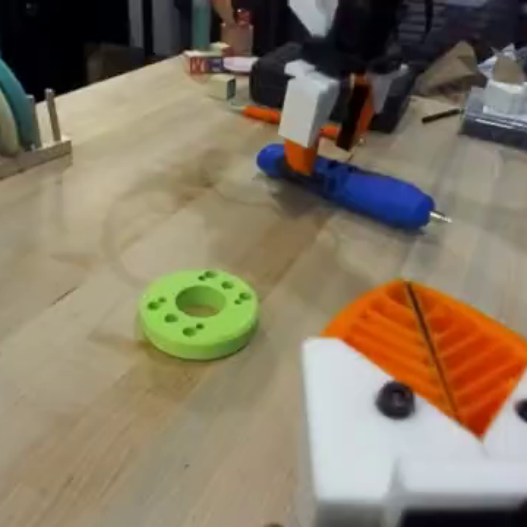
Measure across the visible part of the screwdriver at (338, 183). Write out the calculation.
Actual span ≈ 22.3 cm
Edges: (258, 157), (450, 221)
Apparent span = √((450 − 258)² + (221 − 157)²) = 202 px
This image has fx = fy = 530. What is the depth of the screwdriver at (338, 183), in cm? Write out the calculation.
Distance from the camera = focal length × actual span ÷ apparent span = 530 × 22.3 ÷ 202 = 58.5 cm
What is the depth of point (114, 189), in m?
0.564
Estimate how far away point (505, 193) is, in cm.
65.6
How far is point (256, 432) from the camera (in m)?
0.335
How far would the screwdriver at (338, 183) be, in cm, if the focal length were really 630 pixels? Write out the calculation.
Distance from the camera = focal length × actual span ÷ apparent span = 630 × 22.3 ÷ 202 = 69.5 cm
